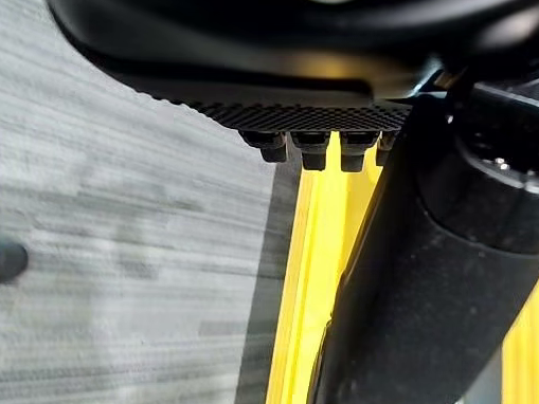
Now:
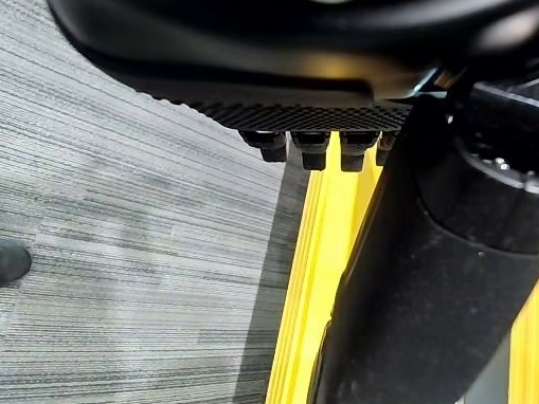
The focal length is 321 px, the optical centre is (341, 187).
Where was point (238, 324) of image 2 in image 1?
[238, 315]
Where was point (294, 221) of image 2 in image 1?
[289, 212]
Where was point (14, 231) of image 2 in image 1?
[9, 228]
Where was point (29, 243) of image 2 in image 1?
[25, 240]
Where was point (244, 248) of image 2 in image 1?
[241, 239]
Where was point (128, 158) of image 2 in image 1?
[120, 151]
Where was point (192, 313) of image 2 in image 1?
[192, 305]
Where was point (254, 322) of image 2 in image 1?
[254, 312]
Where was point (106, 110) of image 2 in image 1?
[96, 104]
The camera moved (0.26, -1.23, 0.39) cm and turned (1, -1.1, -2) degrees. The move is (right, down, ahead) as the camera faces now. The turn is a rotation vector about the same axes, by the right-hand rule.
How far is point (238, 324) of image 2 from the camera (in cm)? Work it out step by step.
In image 1: (238, 315)
Lens distortion: small
Without the rotation = (238, 315) rotated by (-1, 1.1, 2) degrees = (240, 317)
Shift in y = 317 − 324 = -7 px, too small to triangulate
Depth by eye ≈ 65.3 cm
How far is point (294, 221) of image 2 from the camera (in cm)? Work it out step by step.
In image 1: (289, 212)
Lens distortion: small
Without the rotation = (289, 212) rotated by (-1, 1.1, 2) degrees = (294, 216)
Shift in y = 216 − 221 = -5 px, too small to triangulate
Depth by eye ≈ 77.0 cm
